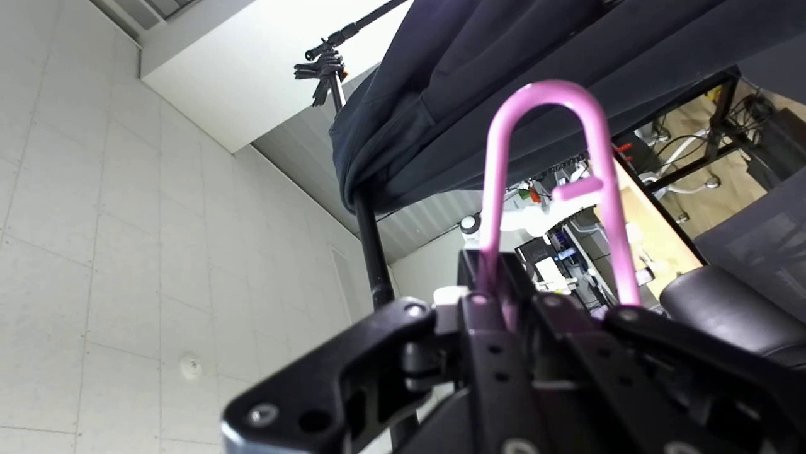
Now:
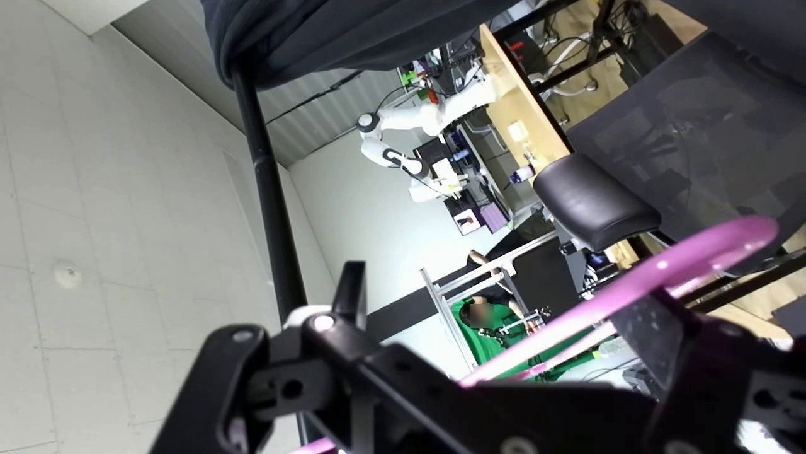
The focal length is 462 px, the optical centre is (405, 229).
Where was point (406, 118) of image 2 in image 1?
[508, 219]
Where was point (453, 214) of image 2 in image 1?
hidden
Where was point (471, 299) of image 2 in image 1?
hidden
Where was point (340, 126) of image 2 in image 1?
[442, 226]
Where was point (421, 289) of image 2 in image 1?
hidden
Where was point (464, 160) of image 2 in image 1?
[570, 259]
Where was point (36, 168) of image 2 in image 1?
[178, 267]
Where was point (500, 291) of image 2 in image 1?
hidden
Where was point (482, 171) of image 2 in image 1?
[591, 271]
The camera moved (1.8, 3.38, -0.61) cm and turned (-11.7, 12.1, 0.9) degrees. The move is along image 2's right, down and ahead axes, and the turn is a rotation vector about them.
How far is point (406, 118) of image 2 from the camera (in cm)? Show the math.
Same point in image 1: (508, 219)
Lens distortion: small
Corrected for the turn = (508, 219) rotated by (11.7, -12.1, -0.9) degrees = (409, 123)
Shift in y = 123 - 118 = 5 px, too small to triangulate
Depth ≈ 256.8 cm
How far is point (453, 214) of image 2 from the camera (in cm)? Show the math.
Same point in image 1: hidden, so can't triangulate
Depth ≈ 476.4 cm
